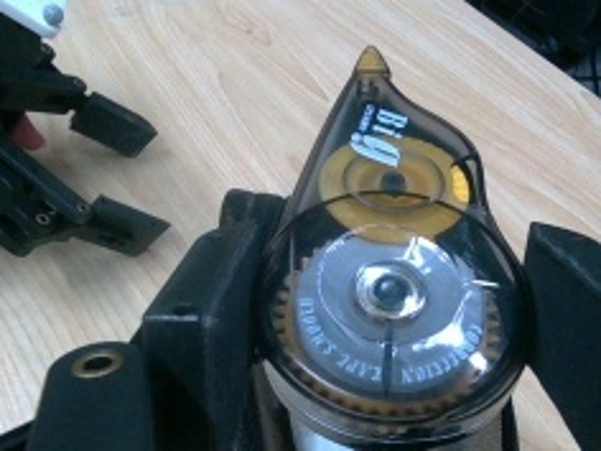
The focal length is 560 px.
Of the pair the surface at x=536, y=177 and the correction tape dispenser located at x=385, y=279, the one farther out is the surface at x=536, y=177.
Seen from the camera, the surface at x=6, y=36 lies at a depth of 20.6 centimetres.
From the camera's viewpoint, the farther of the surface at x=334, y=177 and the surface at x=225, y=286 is the surface at x=334, y=177.
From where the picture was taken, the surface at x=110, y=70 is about 37.9 centimetres away.
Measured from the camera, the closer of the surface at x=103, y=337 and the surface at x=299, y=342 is the surface at x=299, y=342.
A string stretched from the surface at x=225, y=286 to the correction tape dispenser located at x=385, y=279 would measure 2.6 centimetres.
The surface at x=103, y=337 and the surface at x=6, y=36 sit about 12.9 centimetres from each other.
